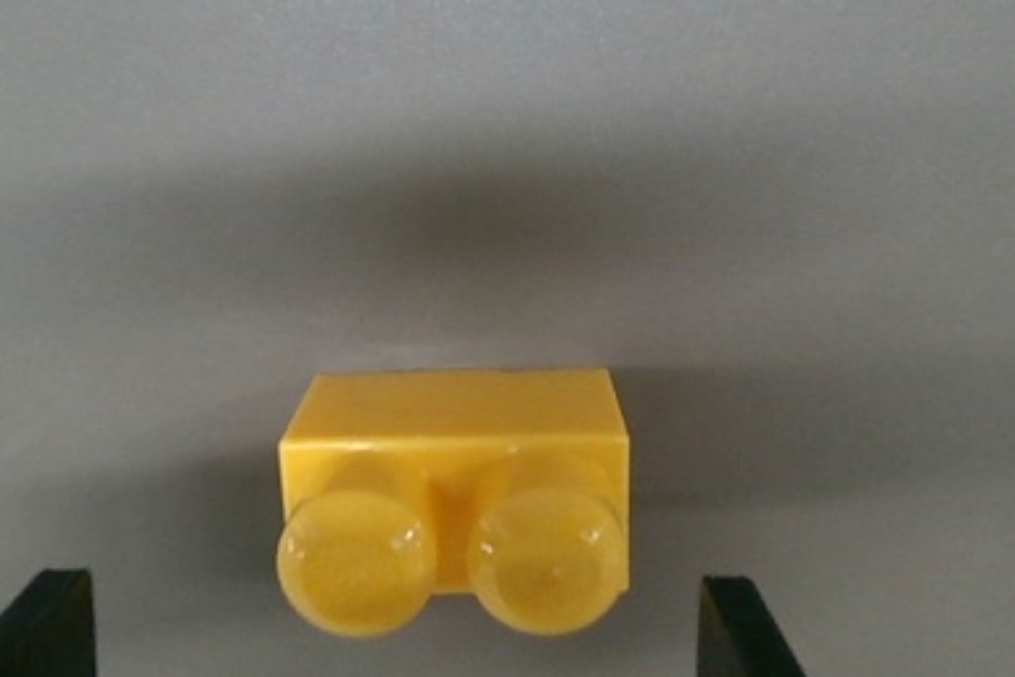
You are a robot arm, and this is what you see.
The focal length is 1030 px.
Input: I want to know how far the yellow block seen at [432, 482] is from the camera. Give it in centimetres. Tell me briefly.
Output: The yellow block seen at [432, 482] has a depth from the camera of 18 centimetres.
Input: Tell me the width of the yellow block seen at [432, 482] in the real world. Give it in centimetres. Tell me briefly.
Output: The width of the yellow block seen at [432, 482] is 6 centimetres.
